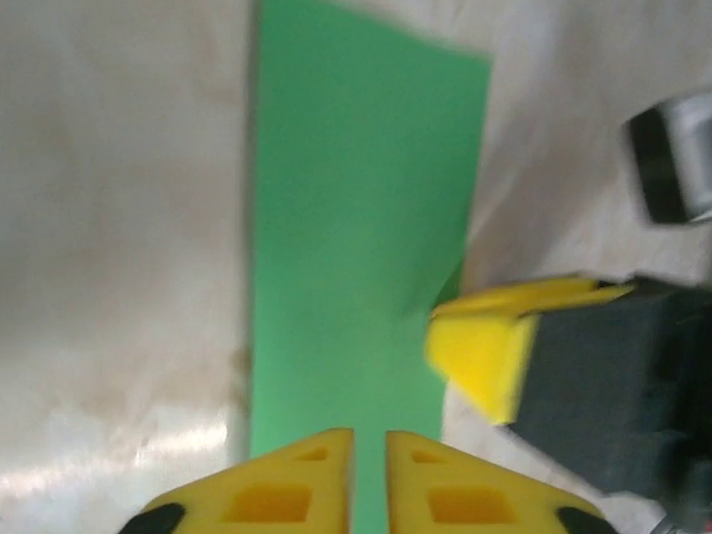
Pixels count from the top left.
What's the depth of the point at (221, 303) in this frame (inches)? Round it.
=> About 5 in
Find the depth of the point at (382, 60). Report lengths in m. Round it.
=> About 0.15 m
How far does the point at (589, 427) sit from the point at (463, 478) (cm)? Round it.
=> About 8 cm
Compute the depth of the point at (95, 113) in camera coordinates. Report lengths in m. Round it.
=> About 0.10 m
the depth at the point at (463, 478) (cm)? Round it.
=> About 7 cm
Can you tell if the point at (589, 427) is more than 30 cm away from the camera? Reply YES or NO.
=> NO
